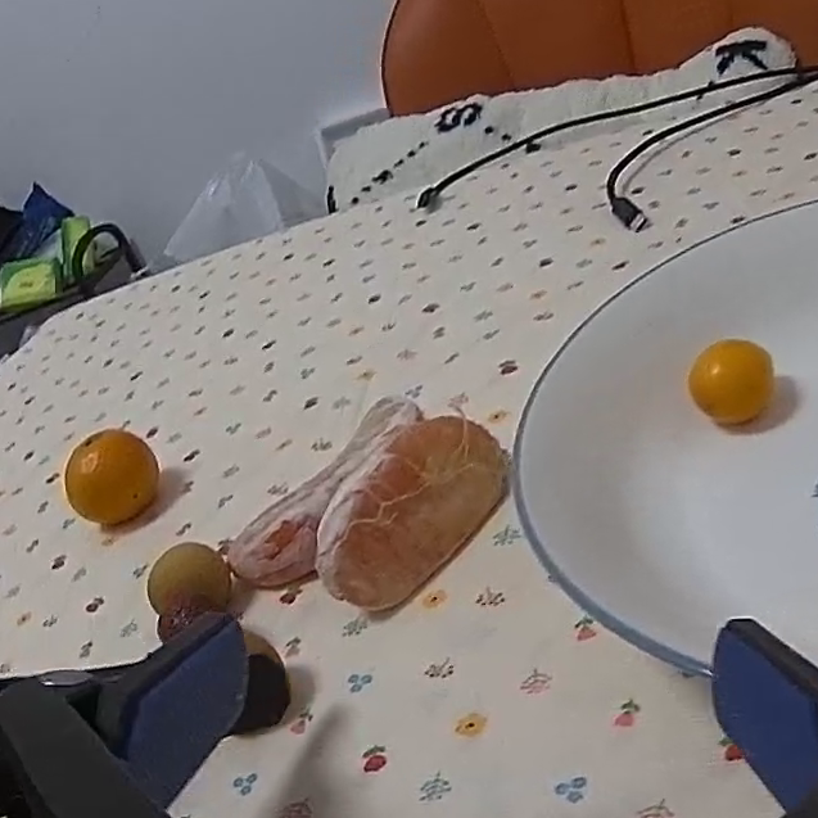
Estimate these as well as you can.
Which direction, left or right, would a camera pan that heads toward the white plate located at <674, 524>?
right

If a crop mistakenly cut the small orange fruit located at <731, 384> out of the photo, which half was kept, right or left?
left

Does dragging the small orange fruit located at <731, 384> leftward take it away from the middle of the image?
no

